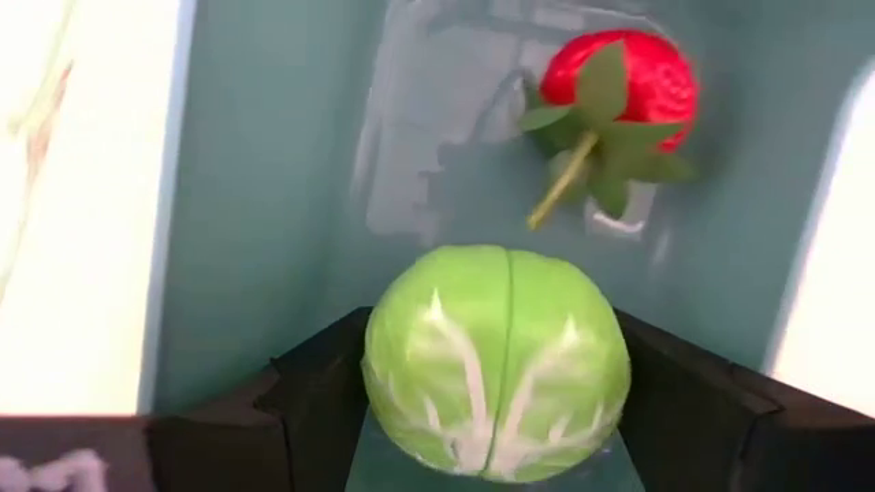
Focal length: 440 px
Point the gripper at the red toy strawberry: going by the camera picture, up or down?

Camera frame says up.

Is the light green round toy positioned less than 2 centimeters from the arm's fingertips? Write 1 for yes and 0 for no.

0

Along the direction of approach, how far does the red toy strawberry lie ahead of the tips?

I'd say 1.0 centimeters.

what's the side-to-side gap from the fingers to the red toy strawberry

That's 3.1 centimeters to the right.

